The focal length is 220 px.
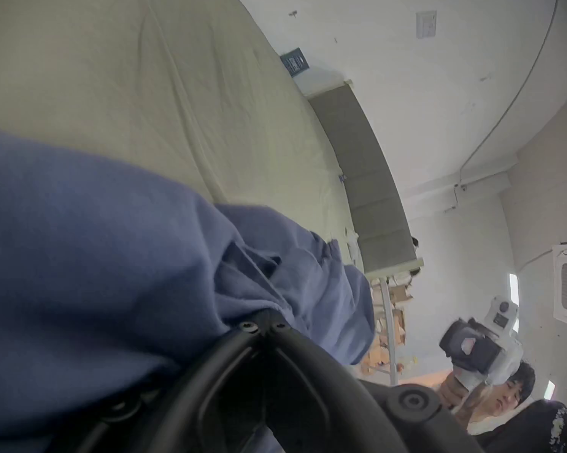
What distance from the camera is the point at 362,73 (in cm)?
115.8

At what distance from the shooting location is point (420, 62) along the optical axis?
1.041 m

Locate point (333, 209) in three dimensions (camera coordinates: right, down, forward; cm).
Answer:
(16.9, -5.6, 71.9)

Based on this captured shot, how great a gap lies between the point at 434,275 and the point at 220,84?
5425 mm

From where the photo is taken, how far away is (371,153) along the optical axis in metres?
1.059

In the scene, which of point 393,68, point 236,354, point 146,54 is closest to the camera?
point 236,354

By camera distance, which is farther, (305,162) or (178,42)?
(305,162)

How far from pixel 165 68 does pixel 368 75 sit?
154.5 cm

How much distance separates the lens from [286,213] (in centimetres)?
29.5

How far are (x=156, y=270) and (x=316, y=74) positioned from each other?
4.793ft

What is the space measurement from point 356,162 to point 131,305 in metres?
1.168

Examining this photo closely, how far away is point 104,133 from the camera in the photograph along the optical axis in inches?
2.92

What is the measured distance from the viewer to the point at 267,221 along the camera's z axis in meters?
0.164

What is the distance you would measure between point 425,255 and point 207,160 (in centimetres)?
539.1

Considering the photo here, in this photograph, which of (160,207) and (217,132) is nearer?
(160,207)

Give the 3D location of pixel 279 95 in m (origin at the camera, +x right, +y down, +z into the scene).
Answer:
(-0.004, -0.326, 0.472)

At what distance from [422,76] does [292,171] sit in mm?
1692

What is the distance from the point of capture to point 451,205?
4179mm

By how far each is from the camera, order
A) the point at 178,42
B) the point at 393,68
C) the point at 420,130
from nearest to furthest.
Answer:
the point at 178,42, the point at 393,68, the point at 420,130

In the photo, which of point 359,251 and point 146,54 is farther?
point 359,251

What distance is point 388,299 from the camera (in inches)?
34.68

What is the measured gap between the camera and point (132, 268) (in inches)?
2.65

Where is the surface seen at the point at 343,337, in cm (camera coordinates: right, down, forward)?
(6.6, 12.1, 21.1)
